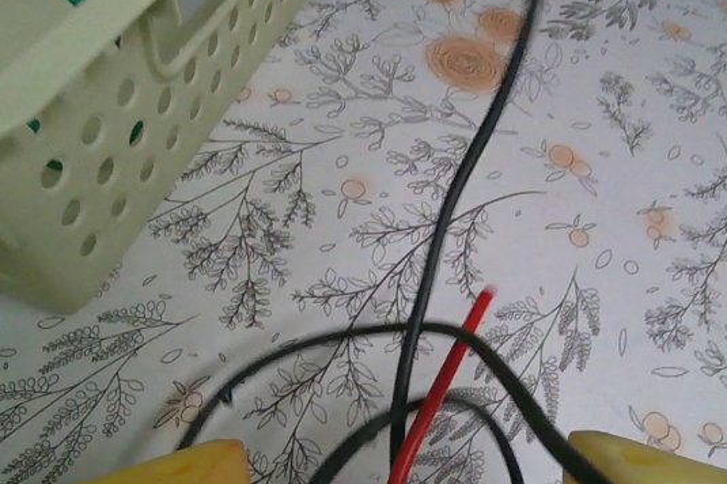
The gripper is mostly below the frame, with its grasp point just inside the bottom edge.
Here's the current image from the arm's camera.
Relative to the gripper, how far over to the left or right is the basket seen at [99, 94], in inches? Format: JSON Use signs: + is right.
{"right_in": -2.8}
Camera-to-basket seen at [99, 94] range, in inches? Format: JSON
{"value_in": 4.8}
